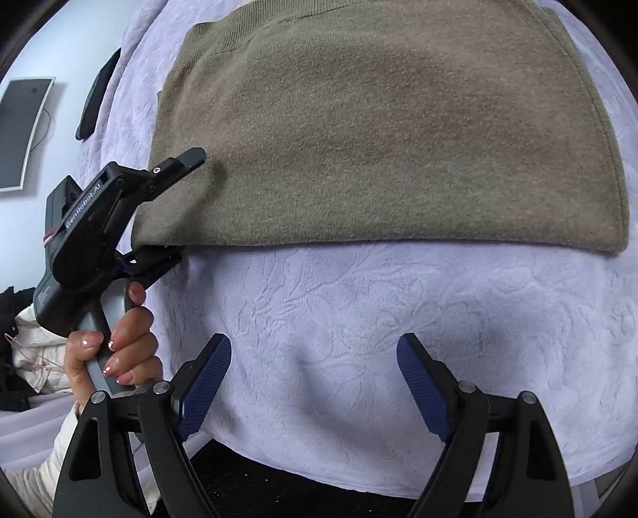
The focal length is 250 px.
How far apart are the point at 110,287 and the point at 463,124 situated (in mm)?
267

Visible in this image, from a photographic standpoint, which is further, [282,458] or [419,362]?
[282,458]

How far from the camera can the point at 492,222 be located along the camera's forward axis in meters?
0.106

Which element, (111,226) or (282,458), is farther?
(282,458)

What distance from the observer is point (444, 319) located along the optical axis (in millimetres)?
124

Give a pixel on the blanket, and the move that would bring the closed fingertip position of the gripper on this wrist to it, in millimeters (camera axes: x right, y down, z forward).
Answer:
[359,338], offset (28, 5, 18)

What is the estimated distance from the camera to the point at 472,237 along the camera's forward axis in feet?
0.364

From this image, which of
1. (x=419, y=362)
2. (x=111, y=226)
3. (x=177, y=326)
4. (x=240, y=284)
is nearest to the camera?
(x=419, y=362)

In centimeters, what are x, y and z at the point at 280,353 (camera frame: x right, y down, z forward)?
(-2.4, 6.0, 17.5)

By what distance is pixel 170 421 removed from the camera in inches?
2.30

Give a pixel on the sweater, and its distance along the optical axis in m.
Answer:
(371, 132), 0.130 m

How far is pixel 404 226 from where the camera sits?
12.6 cm

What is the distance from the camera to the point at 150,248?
0.643ft

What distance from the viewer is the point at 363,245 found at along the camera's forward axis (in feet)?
0.468

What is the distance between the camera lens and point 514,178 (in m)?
0.097

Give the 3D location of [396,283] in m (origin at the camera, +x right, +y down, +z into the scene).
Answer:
(0.048, 0.006, 0.136)

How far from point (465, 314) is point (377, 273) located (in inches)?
2.28

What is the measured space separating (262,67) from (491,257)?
234mm

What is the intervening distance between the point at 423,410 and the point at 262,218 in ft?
0.491
